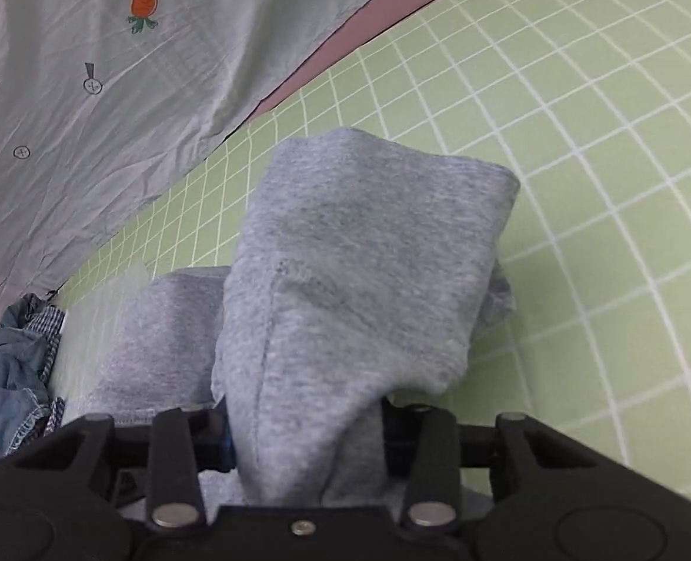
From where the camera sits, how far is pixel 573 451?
0.074 m

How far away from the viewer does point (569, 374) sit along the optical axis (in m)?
0.182

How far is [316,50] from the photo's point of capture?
0.443 meters

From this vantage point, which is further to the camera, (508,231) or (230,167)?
(230,167)

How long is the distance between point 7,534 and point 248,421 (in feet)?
0.193

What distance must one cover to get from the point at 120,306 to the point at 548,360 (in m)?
0.488

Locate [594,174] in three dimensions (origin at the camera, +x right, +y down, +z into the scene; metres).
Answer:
(0.142, -0.059, 0.215)

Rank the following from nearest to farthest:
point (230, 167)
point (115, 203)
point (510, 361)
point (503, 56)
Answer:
point (510, 361) → point (503, 56) → point (230, 167) → point (115, 203)

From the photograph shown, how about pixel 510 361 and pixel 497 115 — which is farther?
pixel 497 115

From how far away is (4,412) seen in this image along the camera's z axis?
1.564 ft

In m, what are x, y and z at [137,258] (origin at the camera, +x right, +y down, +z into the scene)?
(-0.271, -0.029, 0.530)

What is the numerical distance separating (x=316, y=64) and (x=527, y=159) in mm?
300

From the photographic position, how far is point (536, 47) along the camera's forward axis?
281 mm

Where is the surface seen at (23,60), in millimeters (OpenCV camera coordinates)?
(-390, -276, 382)

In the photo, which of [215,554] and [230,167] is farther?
[230,167]

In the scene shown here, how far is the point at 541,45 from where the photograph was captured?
0.277 metres

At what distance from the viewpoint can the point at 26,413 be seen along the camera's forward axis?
47.8cm

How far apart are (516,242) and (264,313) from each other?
0.172 m

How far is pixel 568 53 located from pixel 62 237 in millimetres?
780

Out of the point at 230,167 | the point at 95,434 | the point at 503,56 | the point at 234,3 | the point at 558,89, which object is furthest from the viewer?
the point at 230,167

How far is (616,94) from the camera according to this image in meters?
0.223

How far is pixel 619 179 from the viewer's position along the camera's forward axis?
0.204 meters

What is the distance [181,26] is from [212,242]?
249 millimetres
